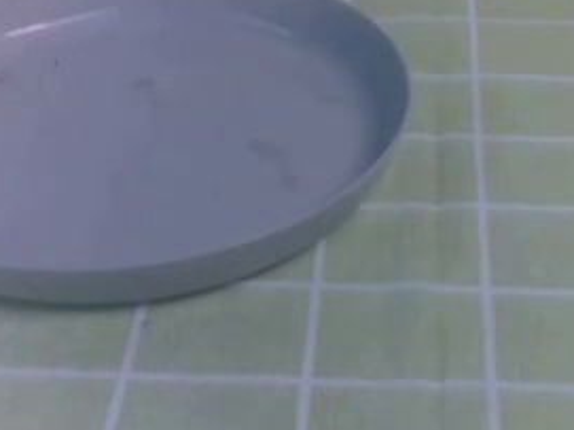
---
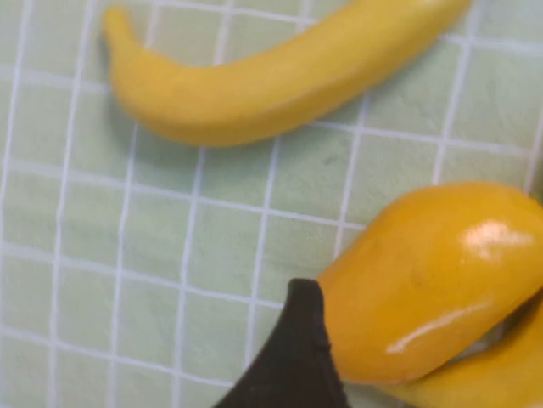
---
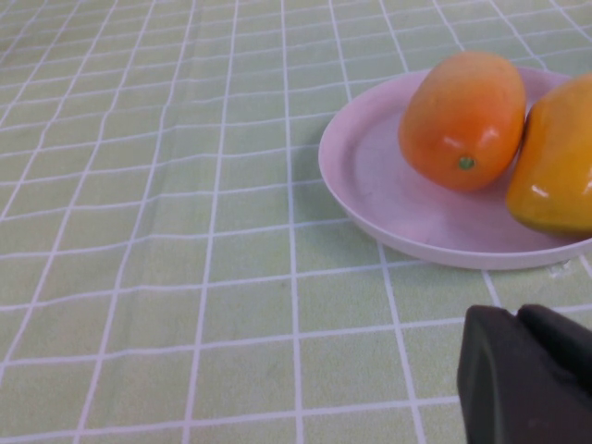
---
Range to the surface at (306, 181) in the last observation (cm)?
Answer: The depth is 35.4 cm.
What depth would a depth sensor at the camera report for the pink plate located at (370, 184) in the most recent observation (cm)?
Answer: About 34.0 cm from the camera.
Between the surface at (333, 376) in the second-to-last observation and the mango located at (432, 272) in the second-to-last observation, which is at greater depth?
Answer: The mango located at (432, 272) in the second-to-last observation is farther.
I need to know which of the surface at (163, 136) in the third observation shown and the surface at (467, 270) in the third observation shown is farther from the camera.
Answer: That's the surface at (163, 136) in the third observation shown.
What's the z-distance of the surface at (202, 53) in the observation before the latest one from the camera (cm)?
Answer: About 27.0 cm.
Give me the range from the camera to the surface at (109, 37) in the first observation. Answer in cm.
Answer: It's about 48.3 cm away.
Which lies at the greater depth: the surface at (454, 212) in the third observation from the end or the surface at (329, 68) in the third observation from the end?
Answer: The surface at (329, 68) in the third observation from the end, it's more distant.
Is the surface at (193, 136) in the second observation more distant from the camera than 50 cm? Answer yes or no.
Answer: No.
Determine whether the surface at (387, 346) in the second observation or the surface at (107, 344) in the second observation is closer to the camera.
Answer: The closer one is the surface at (387, 346) in the second observation.
